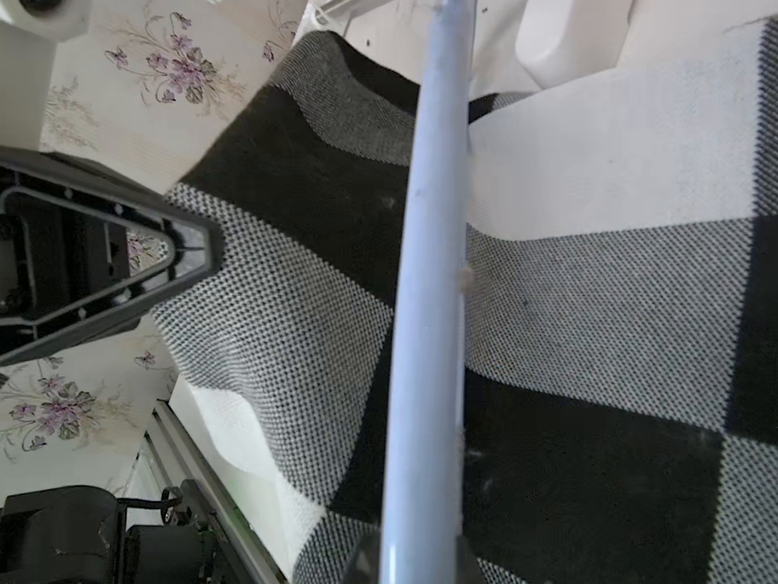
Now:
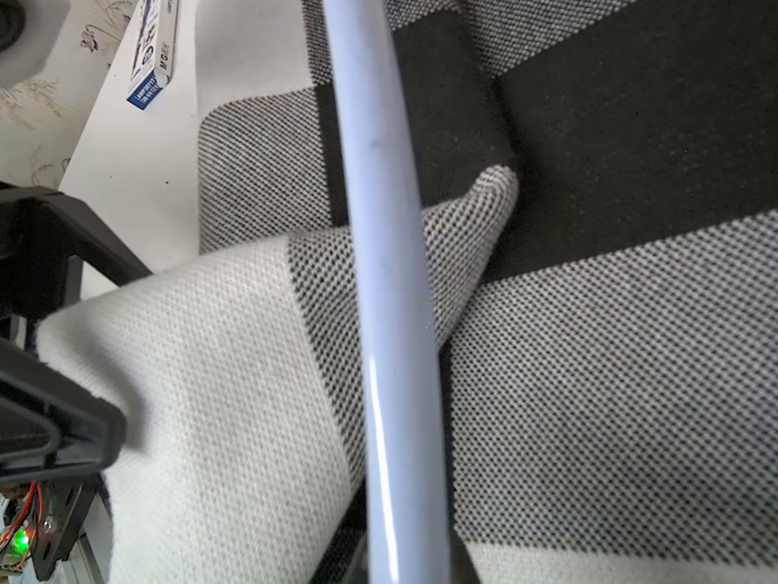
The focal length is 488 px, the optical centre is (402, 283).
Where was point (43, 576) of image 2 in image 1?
out of view
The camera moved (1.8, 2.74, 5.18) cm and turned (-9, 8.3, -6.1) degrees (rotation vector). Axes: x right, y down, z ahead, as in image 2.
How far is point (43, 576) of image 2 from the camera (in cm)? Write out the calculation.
Match in image 1: out of view, so can't triangulate
Estimated depth ~ 29.9 cm
